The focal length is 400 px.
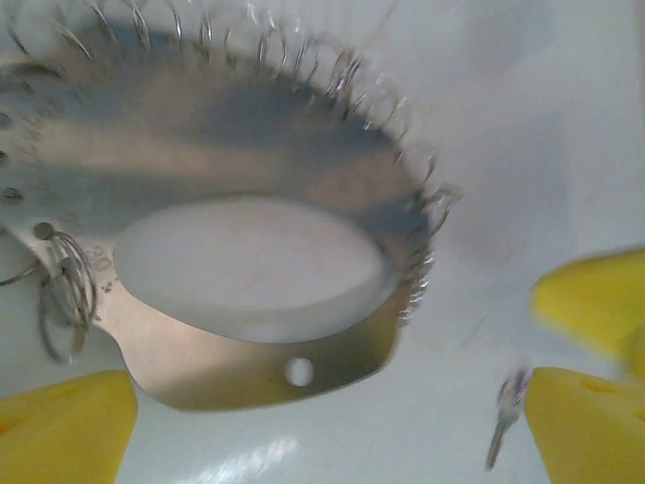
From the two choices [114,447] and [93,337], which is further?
[93,337]

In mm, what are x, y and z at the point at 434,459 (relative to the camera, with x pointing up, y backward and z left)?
(-111, -200, -57)

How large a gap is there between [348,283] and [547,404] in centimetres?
9.3

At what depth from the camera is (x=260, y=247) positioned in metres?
0.143

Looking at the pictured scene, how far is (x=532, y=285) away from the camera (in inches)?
11.08

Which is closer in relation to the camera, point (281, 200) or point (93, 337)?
point (93, 337)

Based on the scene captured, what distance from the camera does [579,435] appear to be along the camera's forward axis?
0.248 ft

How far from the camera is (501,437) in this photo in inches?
9.50

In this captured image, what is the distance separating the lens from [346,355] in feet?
0.536

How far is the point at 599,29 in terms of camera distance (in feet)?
1.387

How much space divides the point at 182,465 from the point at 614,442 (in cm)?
11.5

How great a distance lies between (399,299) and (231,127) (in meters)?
0.109

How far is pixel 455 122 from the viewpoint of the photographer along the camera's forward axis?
0.766 ft

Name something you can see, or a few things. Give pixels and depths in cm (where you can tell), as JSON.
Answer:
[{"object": "key", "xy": [503, 416], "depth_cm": 24.4}, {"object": "keyring", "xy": [251, 272]}]

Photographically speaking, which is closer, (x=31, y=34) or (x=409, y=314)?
(x=31, y=34)

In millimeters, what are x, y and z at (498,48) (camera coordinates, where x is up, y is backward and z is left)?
(134, -275, -122)

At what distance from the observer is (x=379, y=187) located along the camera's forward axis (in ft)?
0.597

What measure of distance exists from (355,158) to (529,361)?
20.0cm
